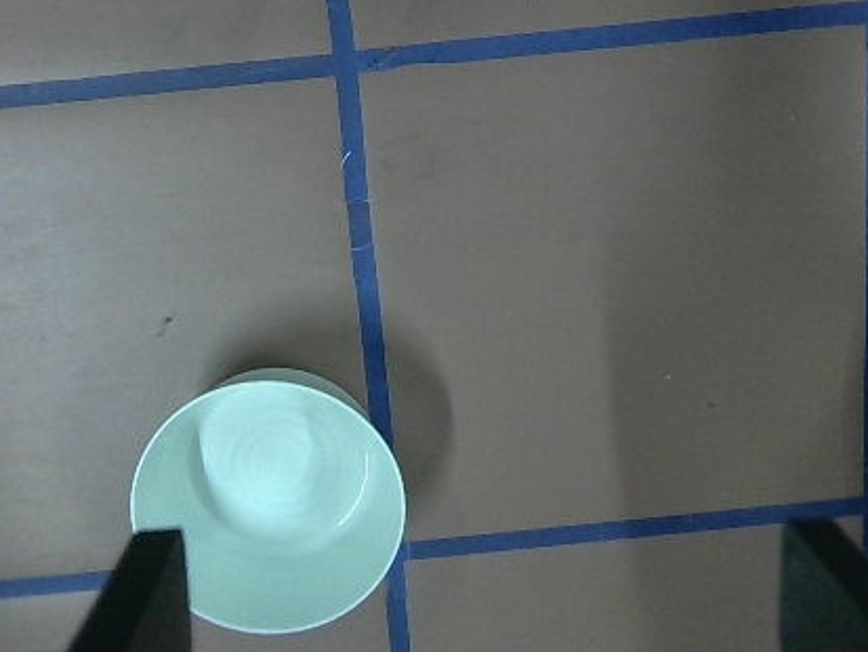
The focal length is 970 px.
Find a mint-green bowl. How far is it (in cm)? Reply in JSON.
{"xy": [272, 472], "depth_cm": 46.6}
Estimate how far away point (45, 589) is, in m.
0.477
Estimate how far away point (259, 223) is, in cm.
44.3
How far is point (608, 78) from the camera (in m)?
0.434
